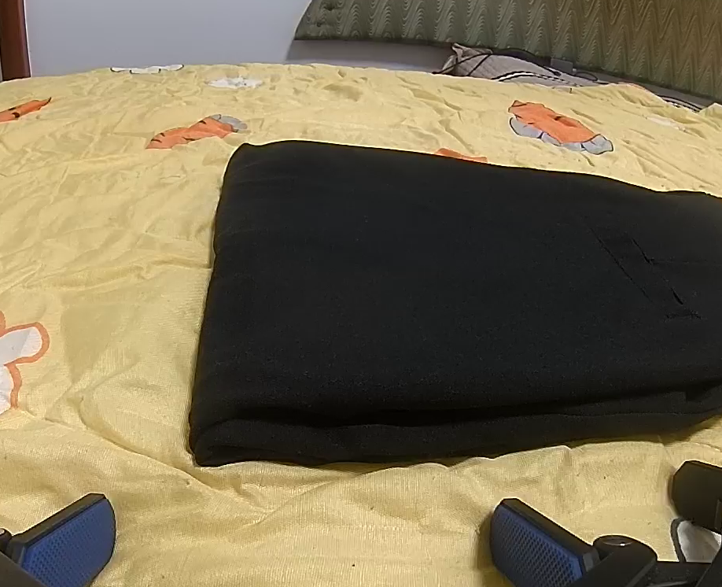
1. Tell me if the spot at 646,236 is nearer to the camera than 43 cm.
Yes.
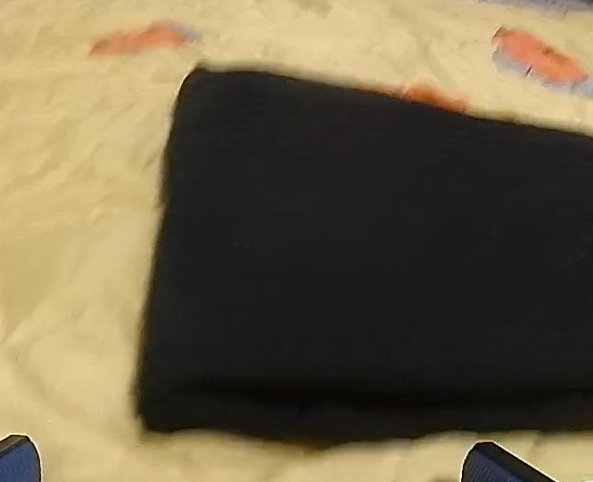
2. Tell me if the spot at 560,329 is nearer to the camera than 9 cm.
No.
